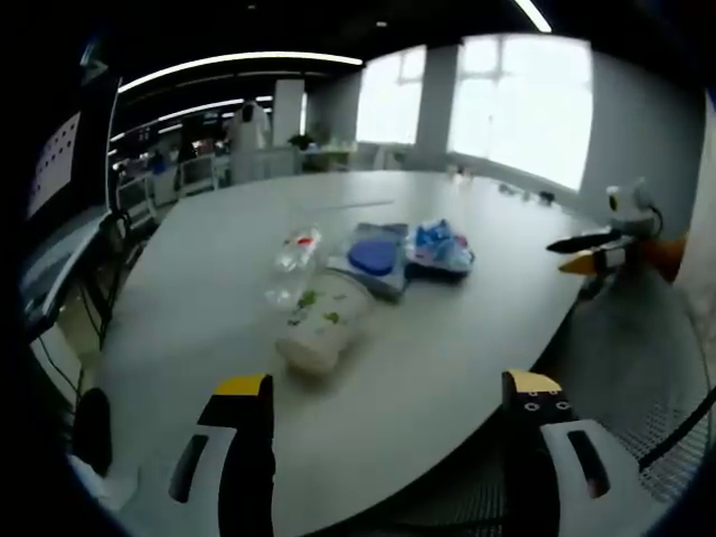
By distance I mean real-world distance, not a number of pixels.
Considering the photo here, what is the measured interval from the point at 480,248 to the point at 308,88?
6.89 m

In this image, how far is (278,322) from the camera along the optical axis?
253 millimetres

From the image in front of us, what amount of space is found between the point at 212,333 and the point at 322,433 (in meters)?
0.17

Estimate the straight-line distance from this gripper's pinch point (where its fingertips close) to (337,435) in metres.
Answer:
0.09

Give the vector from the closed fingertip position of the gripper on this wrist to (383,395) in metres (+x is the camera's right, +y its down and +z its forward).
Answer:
(0.004, 0.055, 0.067)

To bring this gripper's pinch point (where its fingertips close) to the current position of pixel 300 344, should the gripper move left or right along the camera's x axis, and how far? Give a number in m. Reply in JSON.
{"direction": "left", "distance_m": 0.060}

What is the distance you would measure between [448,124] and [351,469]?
3.33 meters

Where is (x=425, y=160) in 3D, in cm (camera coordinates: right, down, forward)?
(62.7, -163.0, 304.1)

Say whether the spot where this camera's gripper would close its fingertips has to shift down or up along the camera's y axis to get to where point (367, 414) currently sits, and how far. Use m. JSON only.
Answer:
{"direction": "down", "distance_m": 0.065}

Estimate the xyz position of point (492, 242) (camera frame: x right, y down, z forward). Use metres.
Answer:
(0.267, -0.081, 0.522)

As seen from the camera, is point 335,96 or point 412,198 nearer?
point 412,198

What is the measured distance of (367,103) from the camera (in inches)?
141.96

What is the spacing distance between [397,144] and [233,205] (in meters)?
3.40

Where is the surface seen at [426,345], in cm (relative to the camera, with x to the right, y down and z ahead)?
(4.9, 7.5, 24.7)

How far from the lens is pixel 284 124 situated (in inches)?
174.71

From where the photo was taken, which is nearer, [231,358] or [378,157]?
[231,358]

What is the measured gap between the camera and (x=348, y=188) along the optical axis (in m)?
0.84

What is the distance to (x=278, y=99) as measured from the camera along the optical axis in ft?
12.98

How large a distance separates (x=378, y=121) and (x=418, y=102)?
3.310 ft

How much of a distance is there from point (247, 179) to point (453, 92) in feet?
8.93

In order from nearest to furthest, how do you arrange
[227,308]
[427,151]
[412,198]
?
[227,308] < [412,198] < [427,151]

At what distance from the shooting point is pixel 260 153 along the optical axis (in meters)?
1.15

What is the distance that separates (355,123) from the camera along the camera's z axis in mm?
4048

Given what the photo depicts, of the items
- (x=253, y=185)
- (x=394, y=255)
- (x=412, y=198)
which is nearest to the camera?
(x=394, y=255)

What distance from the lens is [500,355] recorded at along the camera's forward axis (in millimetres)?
237

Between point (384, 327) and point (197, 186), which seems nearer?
point (384, 327)

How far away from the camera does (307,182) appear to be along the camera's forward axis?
35.40 inches
